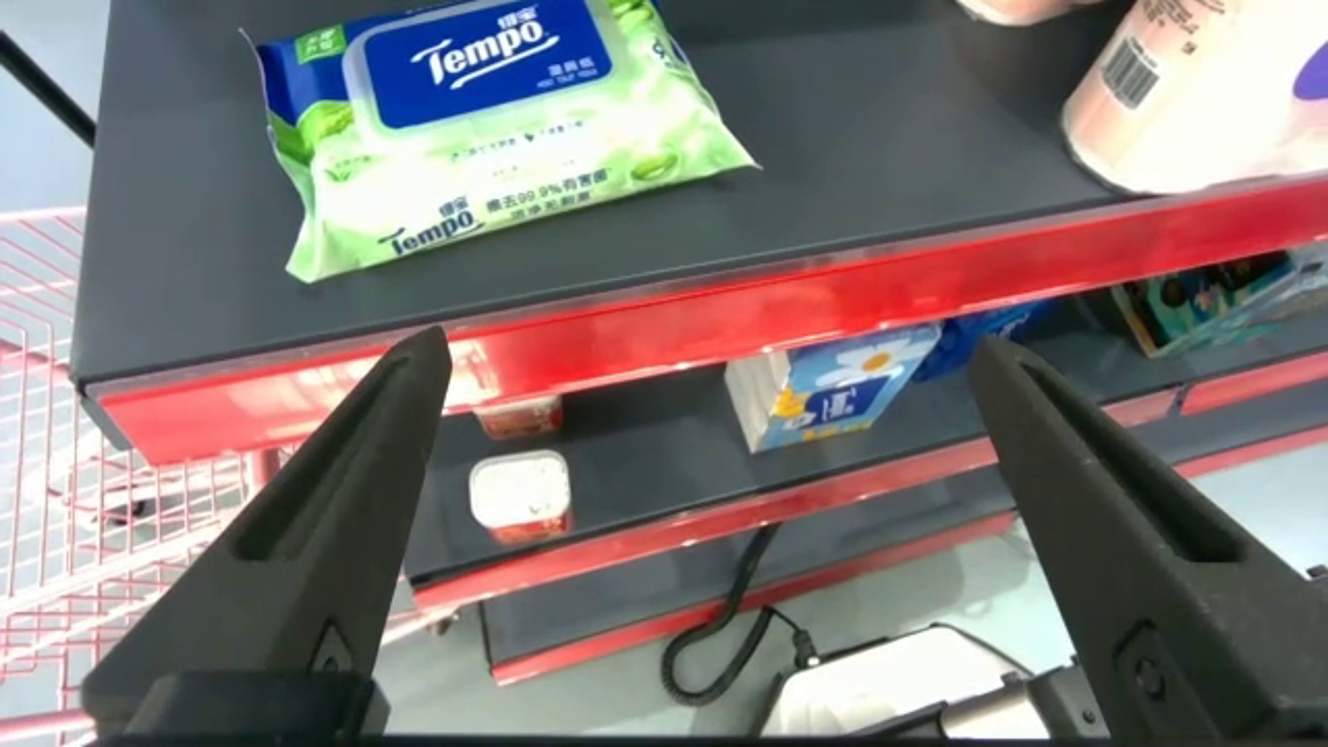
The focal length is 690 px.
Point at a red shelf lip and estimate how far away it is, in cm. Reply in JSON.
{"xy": [237, 405], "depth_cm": 28.8}
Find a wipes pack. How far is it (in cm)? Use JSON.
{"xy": [472, 117], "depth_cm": 27.3}
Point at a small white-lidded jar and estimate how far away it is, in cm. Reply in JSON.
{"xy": [519, 480], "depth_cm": 60.8}
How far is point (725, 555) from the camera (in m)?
1.064
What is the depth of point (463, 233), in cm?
29.1
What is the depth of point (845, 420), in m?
0.688
